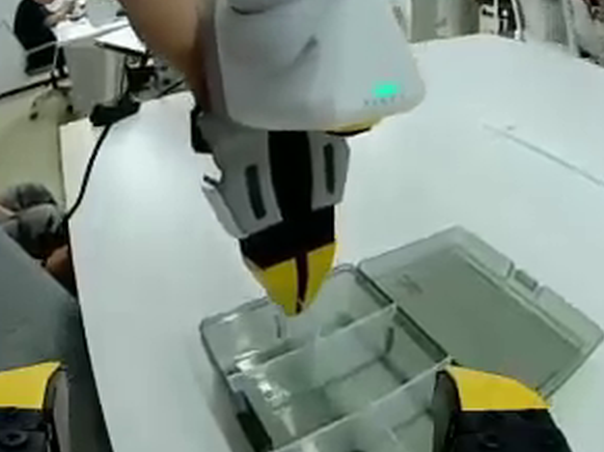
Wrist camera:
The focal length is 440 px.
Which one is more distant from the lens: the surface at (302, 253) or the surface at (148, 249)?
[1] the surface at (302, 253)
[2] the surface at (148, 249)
2

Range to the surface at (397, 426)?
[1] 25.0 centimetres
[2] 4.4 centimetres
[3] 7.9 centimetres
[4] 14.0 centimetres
1

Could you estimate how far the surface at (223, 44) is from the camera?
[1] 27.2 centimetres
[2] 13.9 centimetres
2

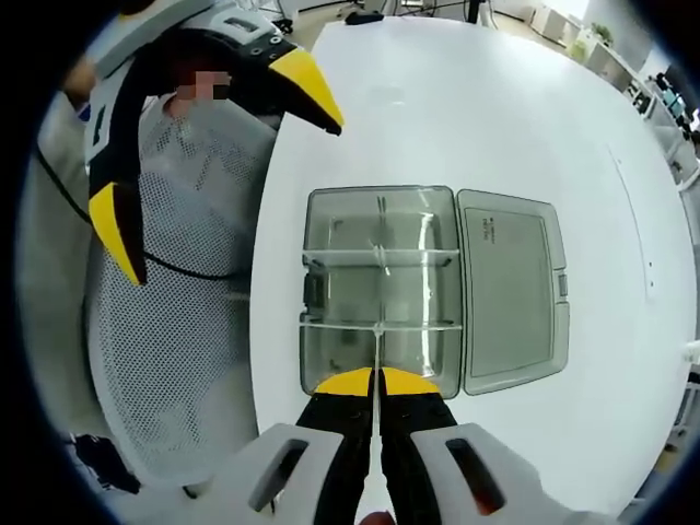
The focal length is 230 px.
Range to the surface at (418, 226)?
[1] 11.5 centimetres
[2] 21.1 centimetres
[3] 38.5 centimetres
2

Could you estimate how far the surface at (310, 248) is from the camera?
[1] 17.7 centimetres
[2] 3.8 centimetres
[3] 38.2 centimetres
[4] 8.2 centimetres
1

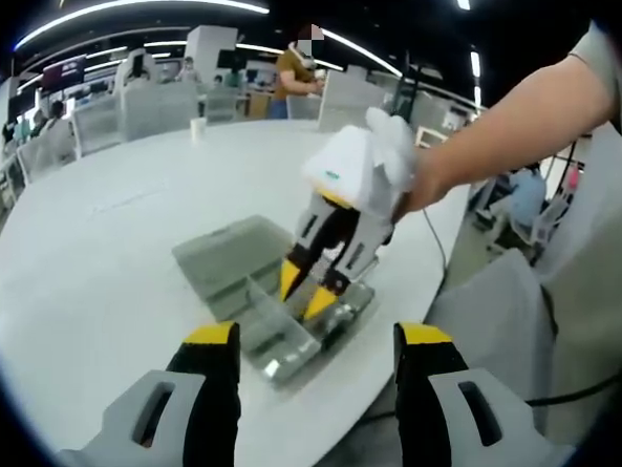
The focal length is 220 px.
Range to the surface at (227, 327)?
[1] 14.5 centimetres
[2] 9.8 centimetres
2

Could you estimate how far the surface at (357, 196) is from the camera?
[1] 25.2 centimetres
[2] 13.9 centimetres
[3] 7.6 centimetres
2

